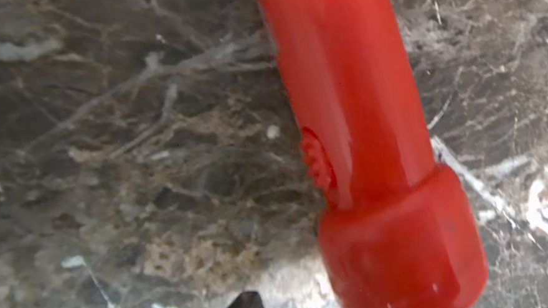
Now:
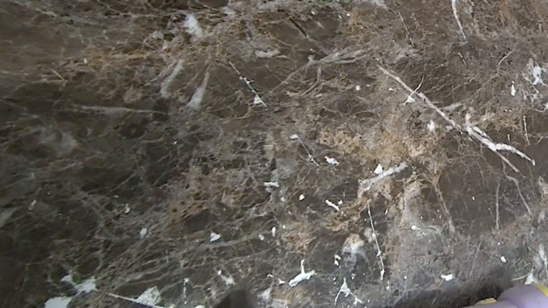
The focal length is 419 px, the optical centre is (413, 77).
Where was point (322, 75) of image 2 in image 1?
[178, 104]
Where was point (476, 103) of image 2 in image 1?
out of view
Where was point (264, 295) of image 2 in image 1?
out of view
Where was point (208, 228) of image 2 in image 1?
out of view
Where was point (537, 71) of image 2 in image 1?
out of view
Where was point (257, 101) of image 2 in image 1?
out of view
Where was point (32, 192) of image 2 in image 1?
out of view
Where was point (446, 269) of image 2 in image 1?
out of view
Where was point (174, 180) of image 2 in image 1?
out of view
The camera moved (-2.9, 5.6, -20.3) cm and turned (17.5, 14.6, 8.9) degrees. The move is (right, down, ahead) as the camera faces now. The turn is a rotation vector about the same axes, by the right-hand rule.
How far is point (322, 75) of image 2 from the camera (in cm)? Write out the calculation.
In image 1: (178, 104)
Lens distortion: small
With the camera's turn undone = (178, 104) rotated by (-17.5, -14.6, -8.9) degrees = (-3, 322)
Disparity in x = -3 − 322 = -325 px
Pixels from centre = -3 − 413 = -416 px
Depth = (focal length × move right − pixels from centre × move ahead) / disparity = (419 × (-2.9) − (-416) × (-20.3)) / (-325) = (-1215.1 − 8444.8) / (-325) = -9659.9 / (-325) = 29.7 cm
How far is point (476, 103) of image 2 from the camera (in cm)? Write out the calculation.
In image 1: out of view, so can't triangulate
Estimated depth ≈ 37.5 cm
